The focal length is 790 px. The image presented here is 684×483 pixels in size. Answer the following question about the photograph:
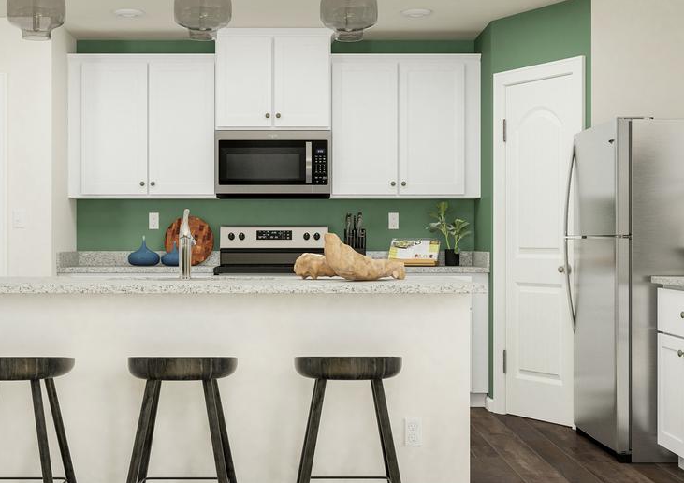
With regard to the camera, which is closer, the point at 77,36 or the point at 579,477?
the point at 579,477

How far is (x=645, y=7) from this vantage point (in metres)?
4.50

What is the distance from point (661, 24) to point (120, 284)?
11.1 ft

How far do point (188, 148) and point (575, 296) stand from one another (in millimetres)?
2722

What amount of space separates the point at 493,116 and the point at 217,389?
285cm

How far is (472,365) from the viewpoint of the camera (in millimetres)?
5143

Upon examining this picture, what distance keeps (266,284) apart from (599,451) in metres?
2.07

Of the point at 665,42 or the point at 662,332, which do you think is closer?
the point at 662,332

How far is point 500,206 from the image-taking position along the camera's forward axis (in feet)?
16.3

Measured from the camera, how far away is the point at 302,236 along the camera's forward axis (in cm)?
549

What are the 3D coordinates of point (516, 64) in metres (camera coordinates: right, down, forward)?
(1.10, -1.11, 4.90)

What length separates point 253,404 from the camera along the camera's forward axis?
3.16 m

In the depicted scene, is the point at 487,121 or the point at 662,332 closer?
the point at 662,332

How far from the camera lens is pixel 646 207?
3.77 m

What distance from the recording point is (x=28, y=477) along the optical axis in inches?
119

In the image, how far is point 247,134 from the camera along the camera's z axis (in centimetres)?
527

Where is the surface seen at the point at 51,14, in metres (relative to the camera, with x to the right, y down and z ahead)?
(-1.07, -0.84, 2.93)

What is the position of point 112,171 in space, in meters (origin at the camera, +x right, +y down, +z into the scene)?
(-1.55, -0.47, 5.39)

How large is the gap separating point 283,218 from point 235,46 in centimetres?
124

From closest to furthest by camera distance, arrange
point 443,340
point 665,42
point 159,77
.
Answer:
point 443,340
point 665,42
point 159,77

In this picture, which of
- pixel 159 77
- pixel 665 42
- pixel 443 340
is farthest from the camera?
pixel 159 77

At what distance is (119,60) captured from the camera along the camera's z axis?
537 cm

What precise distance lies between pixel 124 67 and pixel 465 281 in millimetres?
3300
